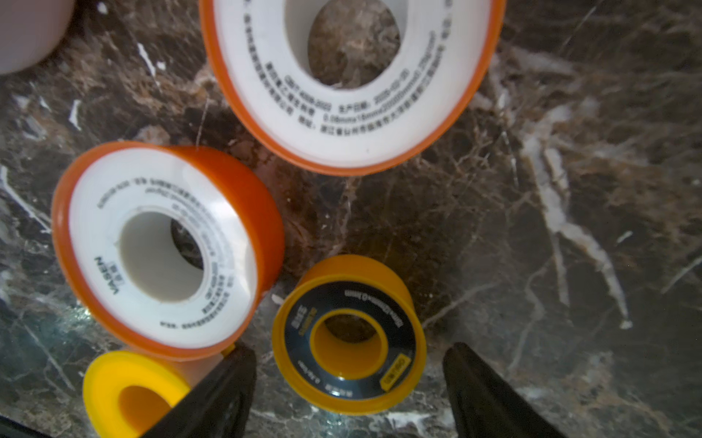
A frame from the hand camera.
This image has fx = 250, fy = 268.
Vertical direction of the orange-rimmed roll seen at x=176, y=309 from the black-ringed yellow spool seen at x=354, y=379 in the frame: up
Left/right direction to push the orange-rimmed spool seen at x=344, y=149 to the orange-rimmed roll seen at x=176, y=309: left.
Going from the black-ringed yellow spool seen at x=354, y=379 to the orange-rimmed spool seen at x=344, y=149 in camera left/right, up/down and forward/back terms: 0.003 metres left, 0.076 metres up and 0.028 metres back.
